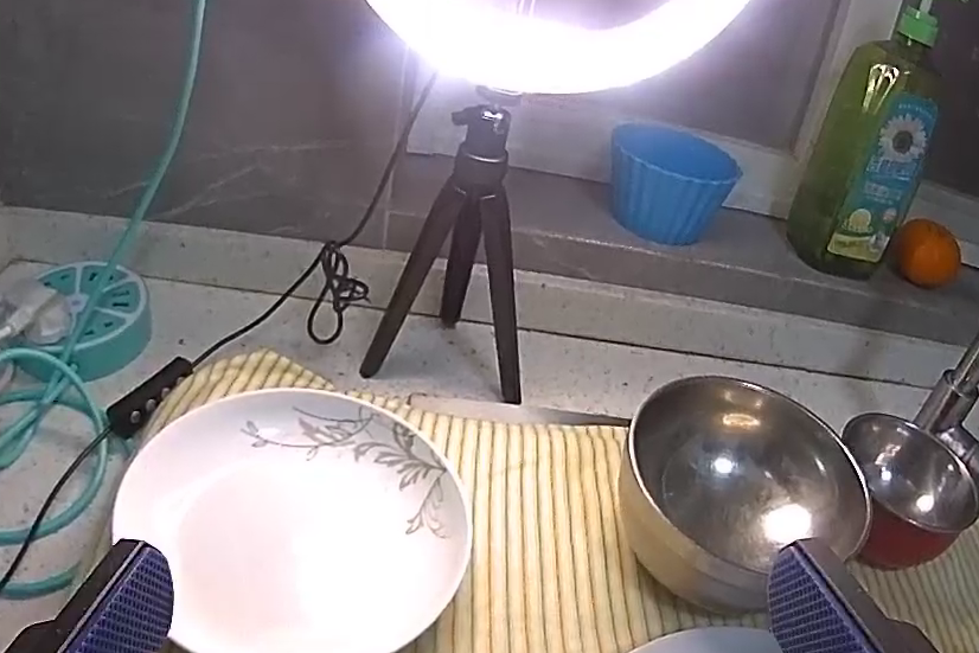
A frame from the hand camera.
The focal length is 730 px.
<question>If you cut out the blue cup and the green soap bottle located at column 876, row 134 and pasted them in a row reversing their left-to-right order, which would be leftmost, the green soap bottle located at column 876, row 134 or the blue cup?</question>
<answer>the green soap bottle</answer>
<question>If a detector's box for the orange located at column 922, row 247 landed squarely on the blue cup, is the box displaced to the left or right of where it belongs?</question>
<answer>left</answer>
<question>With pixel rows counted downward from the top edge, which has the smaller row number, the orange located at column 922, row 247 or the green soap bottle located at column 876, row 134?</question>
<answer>the green soap bottle</answer>
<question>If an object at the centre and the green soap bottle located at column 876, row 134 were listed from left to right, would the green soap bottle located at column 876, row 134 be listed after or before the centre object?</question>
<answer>after</answer>
